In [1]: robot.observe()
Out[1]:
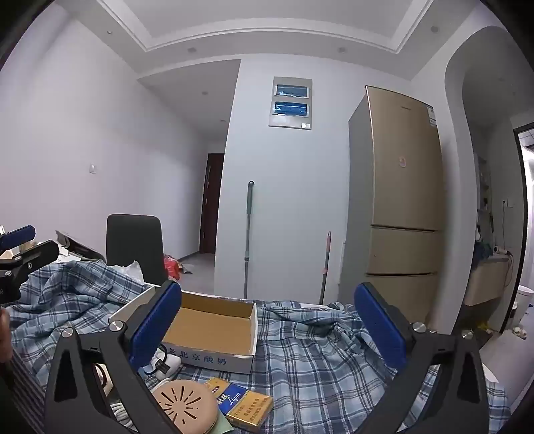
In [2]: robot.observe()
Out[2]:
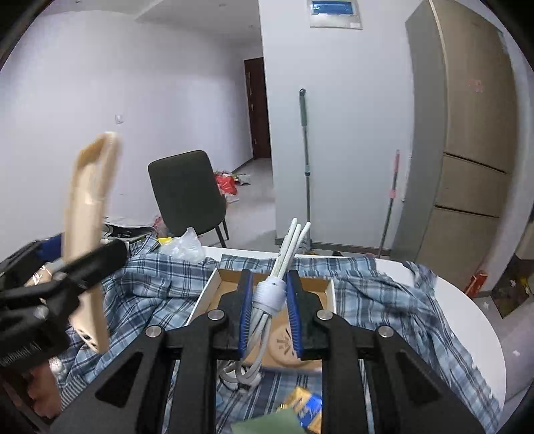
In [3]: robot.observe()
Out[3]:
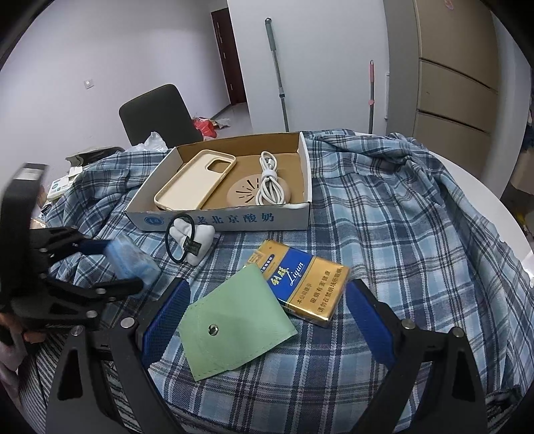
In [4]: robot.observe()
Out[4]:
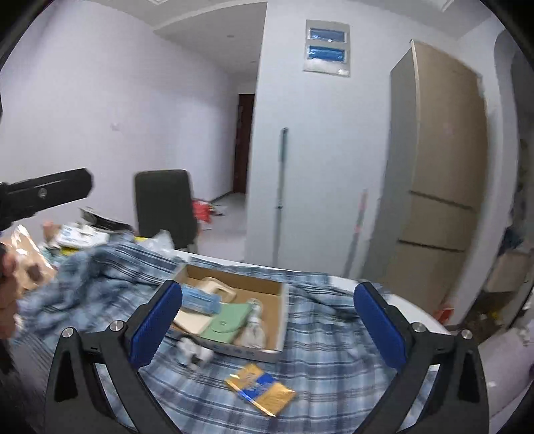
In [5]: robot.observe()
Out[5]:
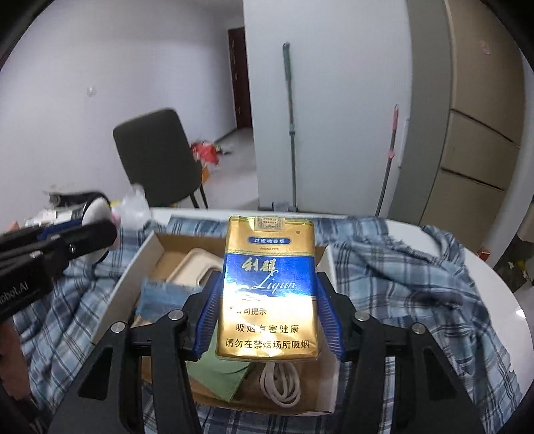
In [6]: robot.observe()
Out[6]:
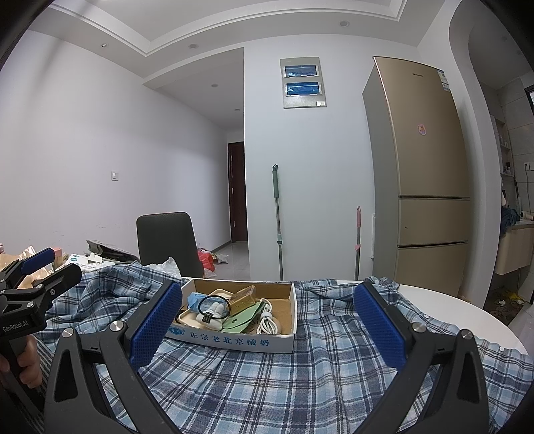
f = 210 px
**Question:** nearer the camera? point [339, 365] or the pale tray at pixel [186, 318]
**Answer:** point [339, 365]

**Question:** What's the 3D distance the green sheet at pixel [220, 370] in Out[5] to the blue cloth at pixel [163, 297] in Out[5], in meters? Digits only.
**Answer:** 0.09

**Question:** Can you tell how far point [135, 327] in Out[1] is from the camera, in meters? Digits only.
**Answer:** 0.07

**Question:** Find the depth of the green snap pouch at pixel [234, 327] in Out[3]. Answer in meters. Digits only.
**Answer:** 0.14

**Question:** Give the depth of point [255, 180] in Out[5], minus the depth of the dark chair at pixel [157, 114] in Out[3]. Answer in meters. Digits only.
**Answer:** 1.25

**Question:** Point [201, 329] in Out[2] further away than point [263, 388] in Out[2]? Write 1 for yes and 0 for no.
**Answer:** 0

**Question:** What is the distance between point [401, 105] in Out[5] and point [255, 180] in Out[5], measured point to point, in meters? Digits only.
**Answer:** 1.56

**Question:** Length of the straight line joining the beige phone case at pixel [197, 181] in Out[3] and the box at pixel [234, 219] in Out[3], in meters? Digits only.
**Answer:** 0.13

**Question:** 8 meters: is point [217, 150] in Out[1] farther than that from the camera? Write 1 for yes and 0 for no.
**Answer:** 0

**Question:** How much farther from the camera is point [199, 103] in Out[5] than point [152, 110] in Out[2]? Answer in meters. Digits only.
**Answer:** 0.88

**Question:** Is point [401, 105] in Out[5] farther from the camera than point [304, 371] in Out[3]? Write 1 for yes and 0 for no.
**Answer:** 1

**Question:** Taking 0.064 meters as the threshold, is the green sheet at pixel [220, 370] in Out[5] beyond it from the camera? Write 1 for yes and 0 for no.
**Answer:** 1

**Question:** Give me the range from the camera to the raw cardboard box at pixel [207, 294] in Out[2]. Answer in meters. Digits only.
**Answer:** 0.37

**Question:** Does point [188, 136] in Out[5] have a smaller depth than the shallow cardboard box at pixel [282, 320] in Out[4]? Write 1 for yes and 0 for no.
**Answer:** 0

